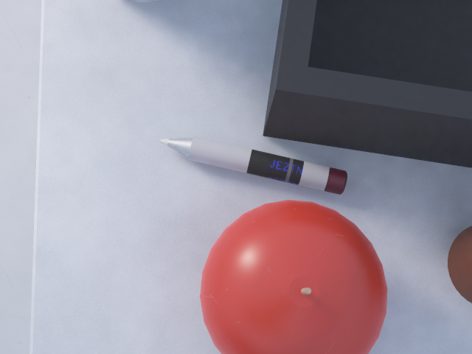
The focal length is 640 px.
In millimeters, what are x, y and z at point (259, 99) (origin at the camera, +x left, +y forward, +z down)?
(-13, 341, -41)

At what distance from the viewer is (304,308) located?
246 mm

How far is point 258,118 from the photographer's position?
339 millimetres

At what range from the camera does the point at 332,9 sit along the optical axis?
349 millimetres

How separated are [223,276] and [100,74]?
5.55 inches

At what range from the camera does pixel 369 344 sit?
0.863ft

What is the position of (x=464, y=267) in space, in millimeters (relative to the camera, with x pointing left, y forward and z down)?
(-108, 304, 43)

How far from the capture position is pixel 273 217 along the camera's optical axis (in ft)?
0.872

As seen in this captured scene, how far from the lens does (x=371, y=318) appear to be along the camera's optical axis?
0.257m

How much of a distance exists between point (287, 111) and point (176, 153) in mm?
72

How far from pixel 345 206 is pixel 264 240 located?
0.087 m

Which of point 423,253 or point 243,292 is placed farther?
point 423,253

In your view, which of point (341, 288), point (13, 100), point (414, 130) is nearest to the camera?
point (341, 288)

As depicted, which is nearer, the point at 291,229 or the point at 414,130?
the point at 291,229

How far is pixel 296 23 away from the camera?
26.9cm

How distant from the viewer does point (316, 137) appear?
0.325 meters

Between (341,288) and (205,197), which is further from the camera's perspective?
(205,197)

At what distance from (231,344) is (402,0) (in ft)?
0.688

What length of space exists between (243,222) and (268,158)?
5.9cm

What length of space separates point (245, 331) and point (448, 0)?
8.57 inches

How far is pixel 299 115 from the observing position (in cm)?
29.3

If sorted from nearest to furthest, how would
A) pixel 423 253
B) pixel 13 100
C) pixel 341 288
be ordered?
pixel 341 288 < pixel 423 253 < pixel 13 100

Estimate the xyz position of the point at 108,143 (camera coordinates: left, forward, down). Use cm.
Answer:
(6.6, 33.4, -1.7)
